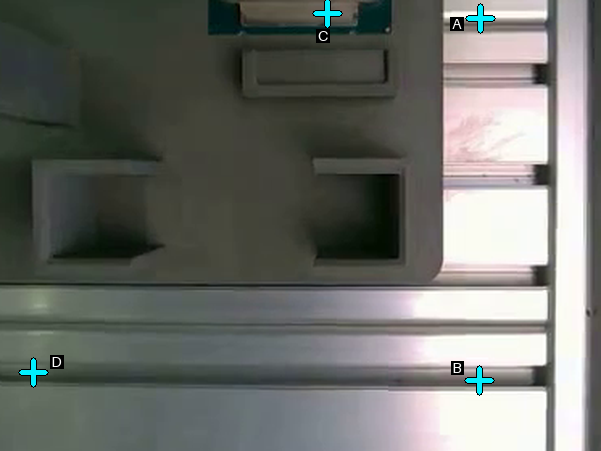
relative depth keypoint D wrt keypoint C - 114 millimeters
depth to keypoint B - 255 millimeters
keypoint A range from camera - 244 millimeters
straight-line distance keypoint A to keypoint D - 230 millimeters
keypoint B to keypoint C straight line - 165 millimeters
